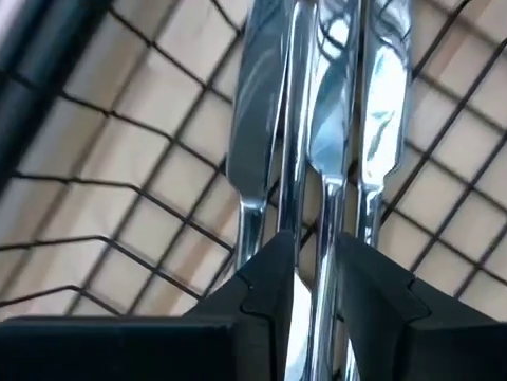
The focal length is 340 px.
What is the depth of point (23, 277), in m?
0.16
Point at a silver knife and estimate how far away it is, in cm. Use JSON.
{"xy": [386, 58], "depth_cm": 13.7}
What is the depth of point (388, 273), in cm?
7.6
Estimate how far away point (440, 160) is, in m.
0.15
